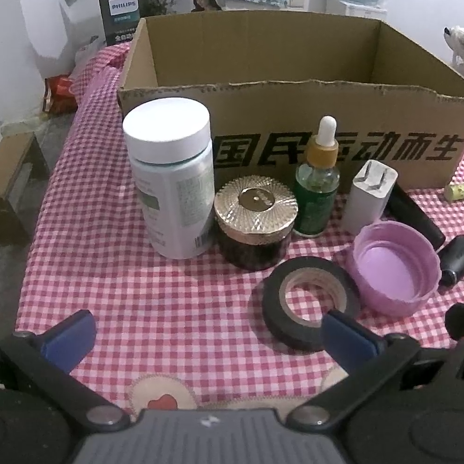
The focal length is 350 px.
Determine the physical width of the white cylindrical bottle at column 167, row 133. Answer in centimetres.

4.9cm

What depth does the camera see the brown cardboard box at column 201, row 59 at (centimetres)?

39.7cm

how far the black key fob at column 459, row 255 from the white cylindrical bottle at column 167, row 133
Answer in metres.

0.241m

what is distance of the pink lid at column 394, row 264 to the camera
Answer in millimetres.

244mm

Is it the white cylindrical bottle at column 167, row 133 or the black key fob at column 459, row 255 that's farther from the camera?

the black key fob

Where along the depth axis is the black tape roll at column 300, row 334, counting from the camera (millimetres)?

202mm

